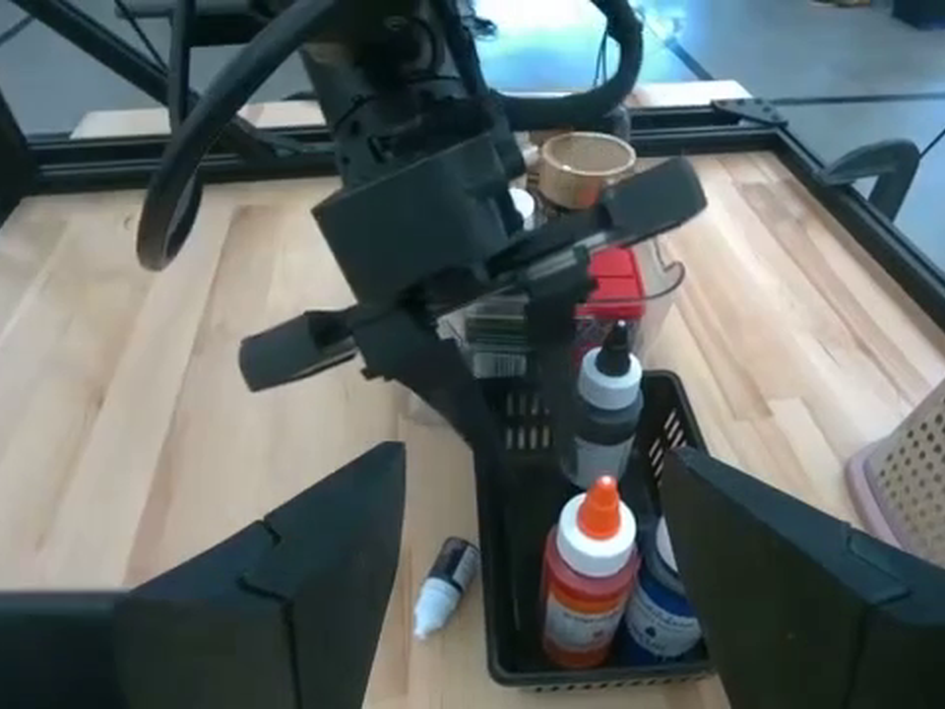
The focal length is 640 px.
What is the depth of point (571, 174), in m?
0.383
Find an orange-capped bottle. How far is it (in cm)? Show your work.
Location: (591, 544)
Opposite edges: (545, 568), (635, 575)
Size in the image = √((635 - 545)² + (575 - 568)²) = 90 px
True size ≈ 3.3 cm
Distance from the camera = focal length × true size / size in the image = 640 × 3.3 / 90 = 23.5 cm
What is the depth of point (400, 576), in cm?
32.0
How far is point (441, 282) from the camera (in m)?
0.239
